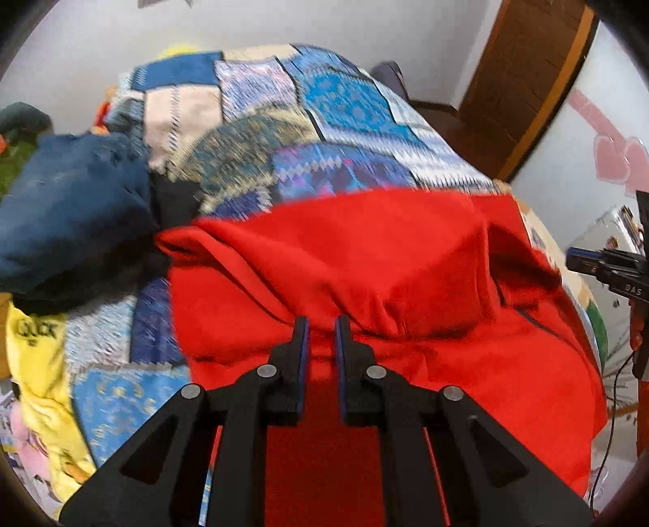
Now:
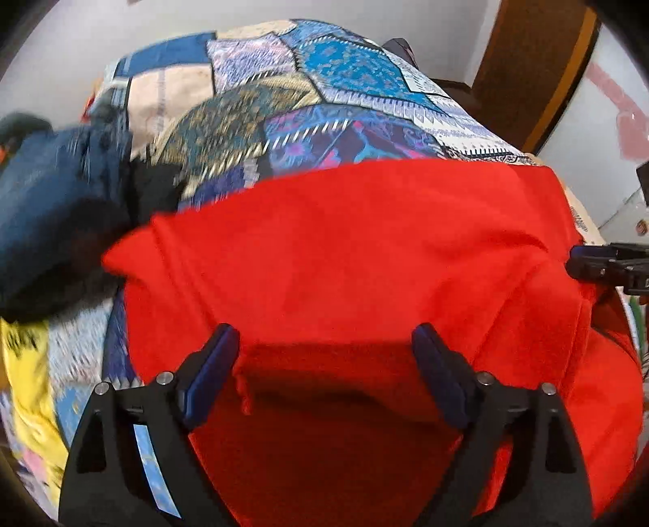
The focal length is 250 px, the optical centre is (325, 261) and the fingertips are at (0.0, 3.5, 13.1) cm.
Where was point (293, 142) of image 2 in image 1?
[298, 176]
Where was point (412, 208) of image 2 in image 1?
[388, 226]
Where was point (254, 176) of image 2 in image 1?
[266, 202]
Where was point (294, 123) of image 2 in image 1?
[297, 157]
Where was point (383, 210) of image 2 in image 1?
[367, 227]
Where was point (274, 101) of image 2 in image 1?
[280, 135]
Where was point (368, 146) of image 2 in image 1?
[356, 181]
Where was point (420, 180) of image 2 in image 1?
[396, 205]
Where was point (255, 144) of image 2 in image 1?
[266, 173]
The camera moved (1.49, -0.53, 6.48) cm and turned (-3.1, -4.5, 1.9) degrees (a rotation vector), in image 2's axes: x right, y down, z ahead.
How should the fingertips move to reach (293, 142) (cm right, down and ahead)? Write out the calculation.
In image 1: (298, 176)
Lens distortion: small
Without the rotation = (298, 176) rotated by (3.1, 4.5, -1.9) degrees = (314, 162)
Disparity in x = 314 − 293 = 21 px
Pixels from centre = 314 − 325 = -11 px
Depth = (focal length × move right − pixels from centre × move ahead) ÷ disparity = (250 × 1.49 − (-11) × 6.48) ÷ 21 = (372.5 − (-71.28)) ÷ 21 = 443.78 ÷ 21 = 21.1 cm
Right of the camera ≈ -2.9 cm
Down from the camera ≈ -11.0 cm
From the fingertips = (right, down, depth) − fingertips = (-2.9, -11.0, 21.1) − (0.0, 3.5, 13.1) = (-2.9, -14.5, 8.0) cm
If I closed now, would that point be between the fingertips? no
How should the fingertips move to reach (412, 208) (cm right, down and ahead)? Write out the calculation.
In image 1: (388, 226)
Lens distortion: small
Without the rotation = (388, 226) rotated by (3.1, 4.5, -1.9) degrees = (409, 209)
Disparity in x = 409 − 412 = -3 px, too small to triangulate
Estimated depth ≈ 15.2 cm
Right of the camera ≈ 5.6 cm
Down from the camera ≈ -3.5 cm
From the fingertips = (right, down, depth) − fingertips = (5.6, -3.5, 15.2) − (0.0, 3.5, 13.1) = (5.6, -7.0, 2.1) cm
If I closed now, would that point be between the fingertips? no
